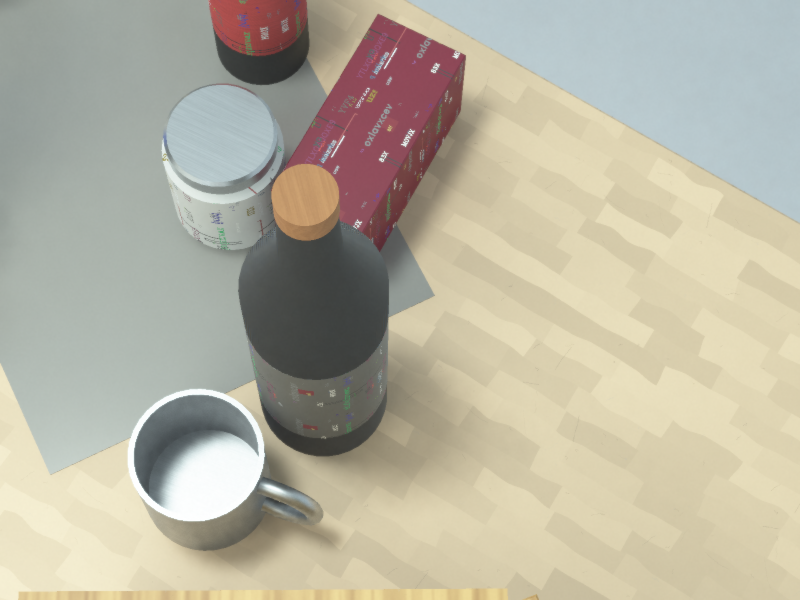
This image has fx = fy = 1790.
### Camera-wise, the bottle @ 316,319 or the mug @ 208,472, which is closer?
the bottle

### Camera-wise, the jar @ 223,164 or the point at 681,51, which is closer?
the jar @ 223,164

### From the box @ 384,123, how far is the jar @ 223,164? Roughly is fine.
around 101mm

### Say the depth of the box @ 384,123. Roughly is fine.
around 1053mm

### What's the camera depth reading for the point at 26,448? Roughly is fine.
around 1063mm

### In this picture, how far from the camera is the point at 307,125? Roughly is fine.
around 1137mm

### Range to the point at 32,426? Roughly is fine.
around 1066mm

### Is the point at 395,193 less than 400mm out from the lens? (Y/N)
N

